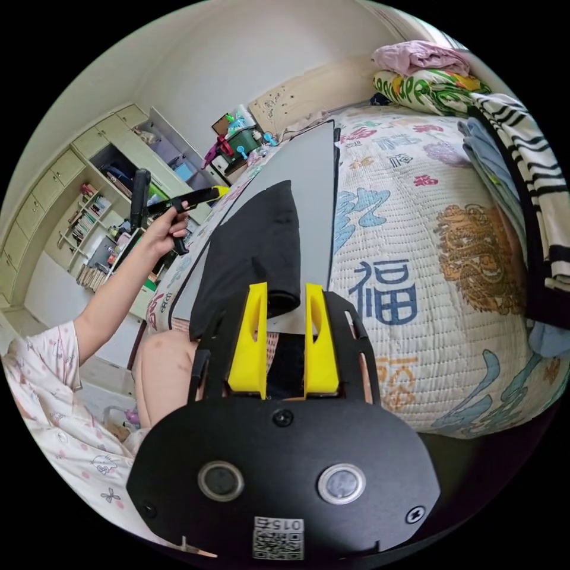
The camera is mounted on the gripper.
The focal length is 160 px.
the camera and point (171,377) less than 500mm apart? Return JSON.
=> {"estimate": true}
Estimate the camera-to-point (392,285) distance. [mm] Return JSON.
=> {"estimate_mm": 221}
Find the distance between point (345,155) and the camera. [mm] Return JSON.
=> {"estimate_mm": 500}
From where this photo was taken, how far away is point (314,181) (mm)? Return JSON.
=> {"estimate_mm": 472}
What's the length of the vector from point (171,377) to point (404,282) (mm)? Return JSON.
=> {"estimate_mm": 518}
